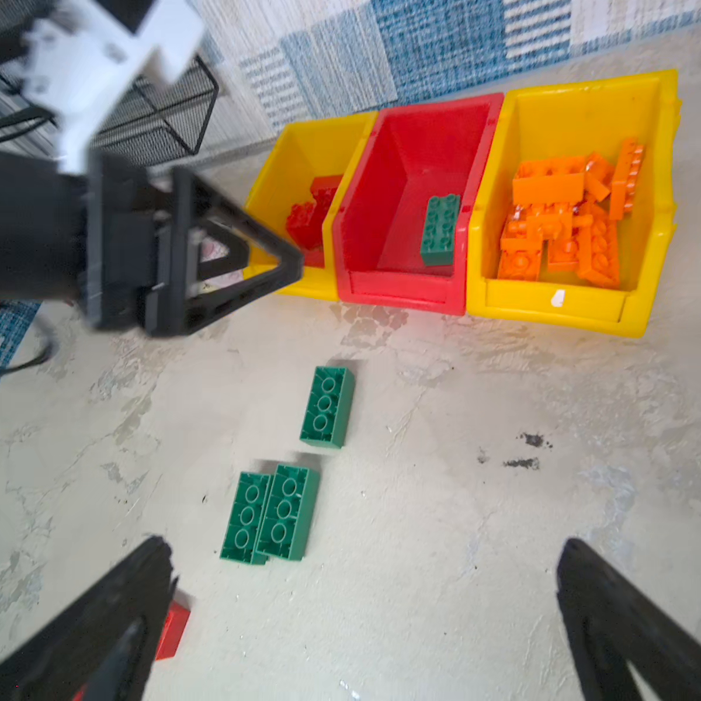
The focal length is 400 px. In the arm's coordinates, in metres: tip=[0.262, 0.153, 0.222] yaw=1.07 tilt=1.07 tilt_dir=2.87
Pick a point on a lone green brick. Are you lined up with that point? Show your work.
Lone green brick: pixel (327, 408)
Spot straight below the gripper: (479, 593)
Error right in the picture ≈ -0.102 m
Error up in the picture ≈ 0.129 m
Picture right, in the arm's axes = (cos(yaw), sin(yaw)) = (cos(1.07), sin(1.07)) = (0.480, 0.877)
Picture up, in the arm's axes = (-sin(yaw), cos(yaw)) = (-0.877, 0.480)
Move = error right · picture right + error up · picture up = -0.102 · (0.480, 0.877) + 0.129 · (-0.877, 0.480) = (-0.162, -0.028) m
New position = tip + move = (0.262, 0.153) + (-0.162, -0.028) = (0.100, 0.125) m
Distance to move = √((-0.162)² + (-0.028)²) = 0.164 m
Lined up (within 0.02 m)? 0.164 ≥ 0.02, so no
